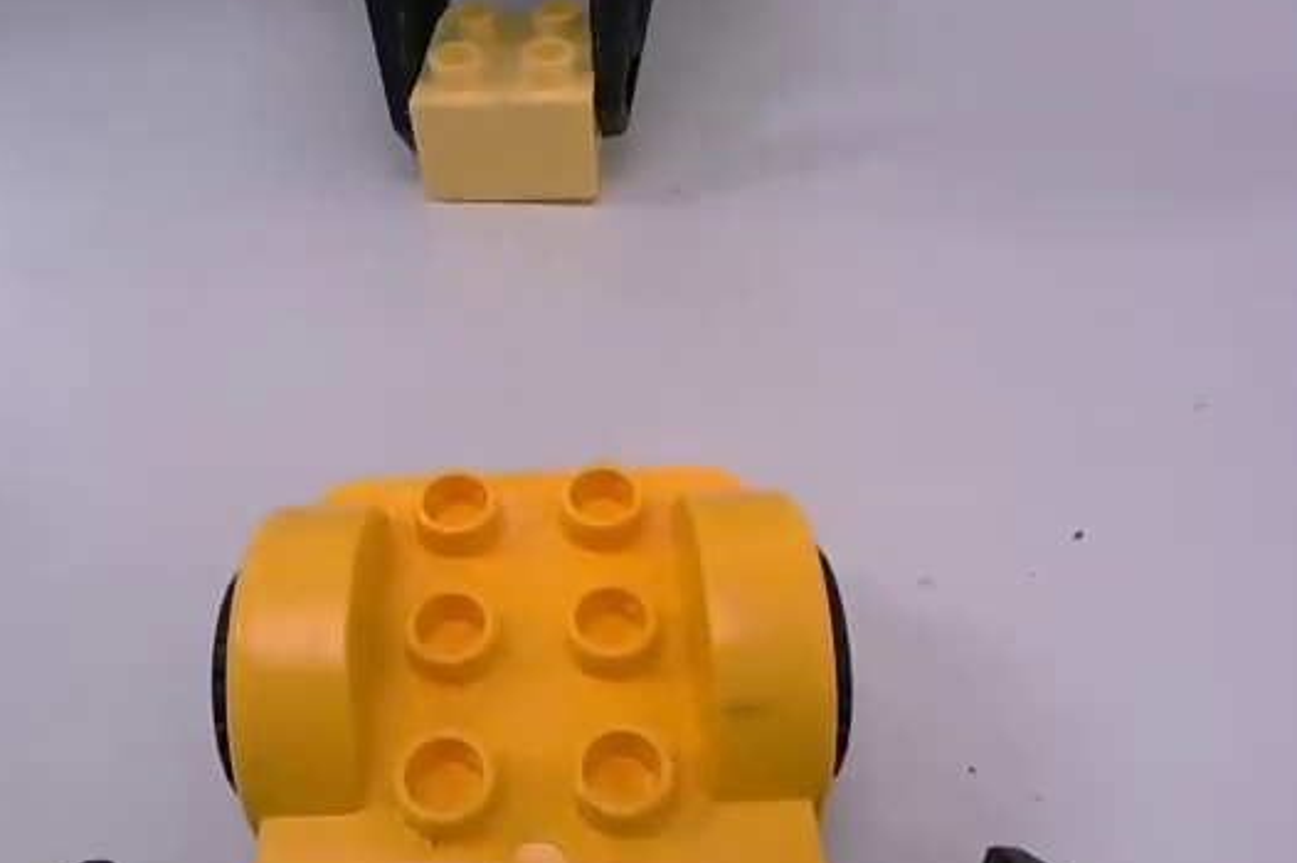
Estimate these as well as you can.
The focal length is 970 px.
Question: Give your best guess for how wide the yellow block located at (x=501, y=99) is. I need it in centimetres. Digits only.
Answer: 3.2

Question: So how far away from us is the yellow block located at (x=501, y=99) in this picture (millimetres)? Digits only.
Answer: 167

